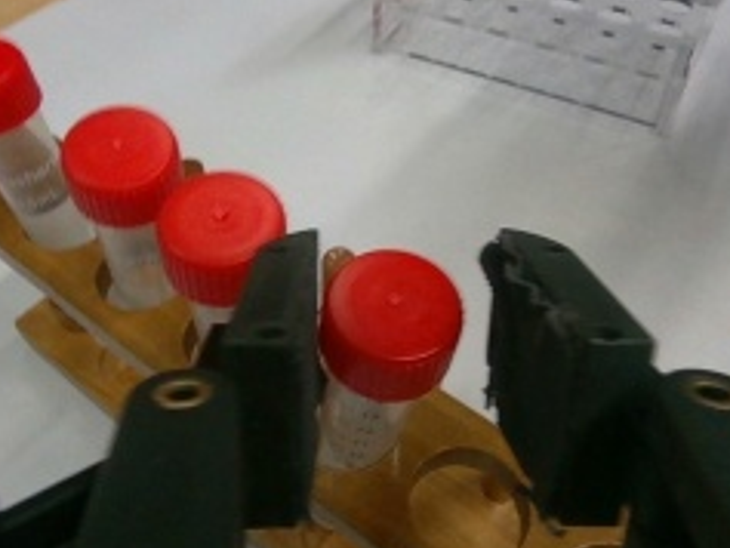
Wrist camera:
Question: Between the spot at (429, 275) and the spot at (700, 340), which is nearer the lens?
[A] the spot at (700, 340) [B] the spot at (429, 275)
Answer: B

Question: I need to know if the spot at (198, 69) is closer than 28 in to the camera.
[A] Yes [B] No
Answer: A

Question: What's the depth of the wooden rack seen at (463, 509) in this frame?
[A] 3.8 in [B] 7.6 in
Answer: B

